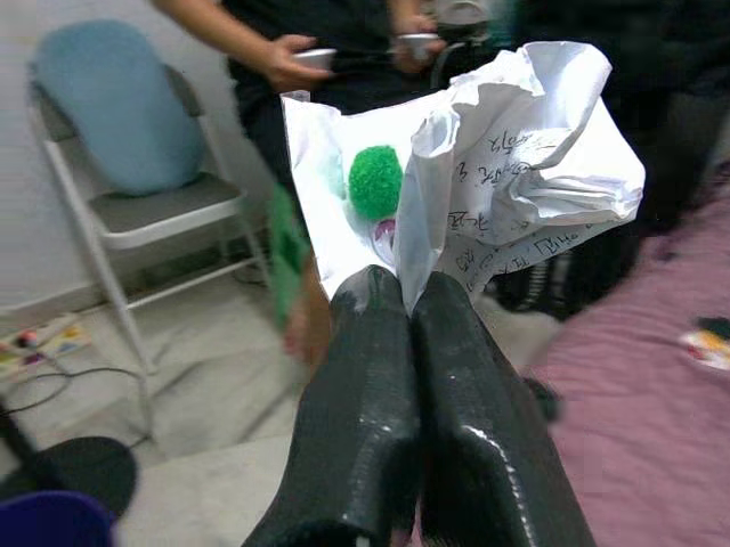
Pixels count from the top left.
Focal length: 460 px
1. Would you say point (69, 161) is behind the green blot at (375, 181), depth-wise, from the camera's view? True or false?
true
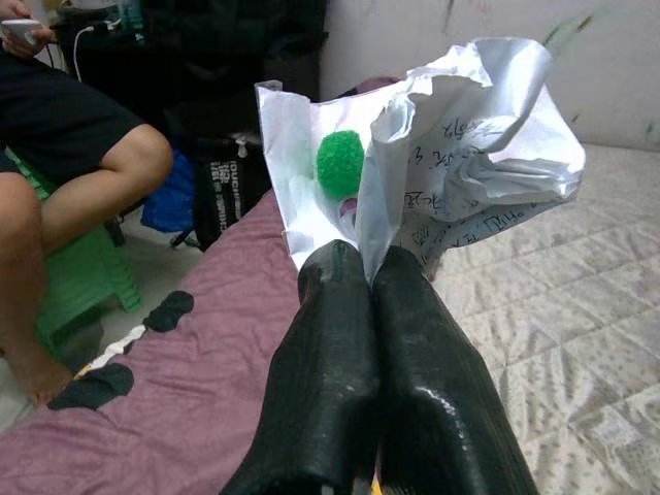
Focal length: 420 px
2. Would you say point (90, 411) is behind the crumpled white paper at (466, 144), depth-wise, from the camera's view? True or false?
true
